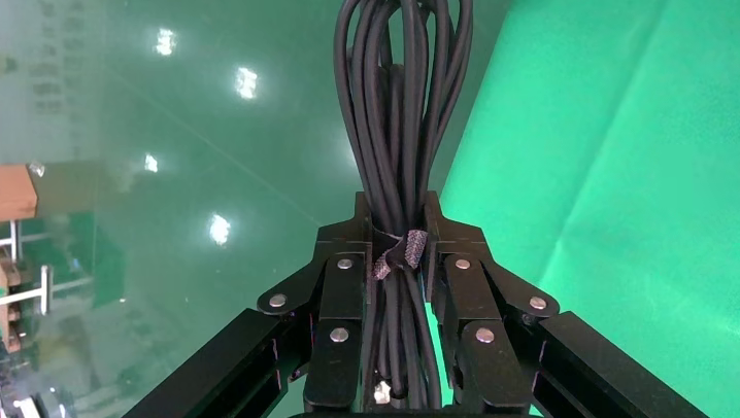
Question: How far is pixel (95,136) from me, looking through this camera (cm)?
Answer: 92.1 centimetres

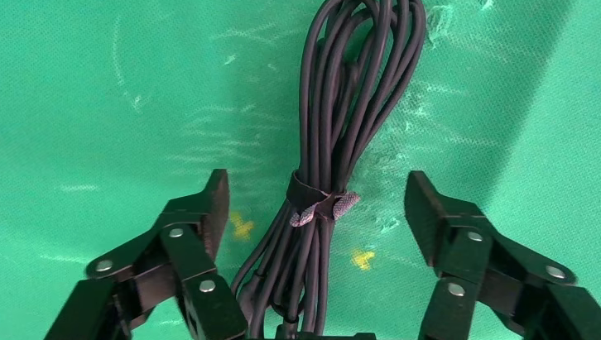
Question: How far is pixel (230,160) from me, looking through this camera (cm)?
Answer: 16.9 centimetres

